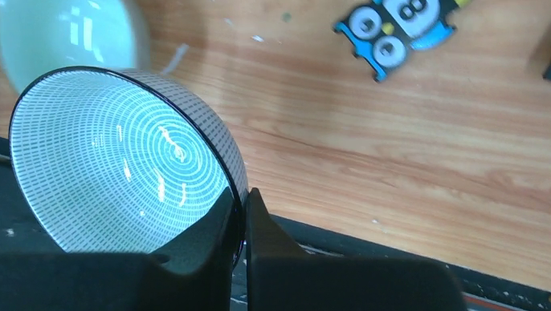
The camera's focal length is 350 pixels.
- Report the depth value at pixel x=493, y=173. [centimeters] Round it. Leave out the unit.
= 24
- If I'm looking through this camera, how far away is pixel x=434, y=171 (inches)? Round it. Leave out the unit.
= 10
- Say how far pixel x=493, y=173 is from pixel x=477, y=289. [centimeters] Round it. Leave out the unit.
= 10
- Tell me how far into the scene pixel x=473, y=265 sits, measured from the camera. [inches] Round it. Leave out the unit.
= 10
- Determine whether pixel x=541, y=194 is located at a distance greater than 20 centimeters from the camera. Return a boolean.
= True
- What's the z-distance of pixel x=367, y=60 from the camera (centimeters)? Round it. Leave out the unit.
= 22
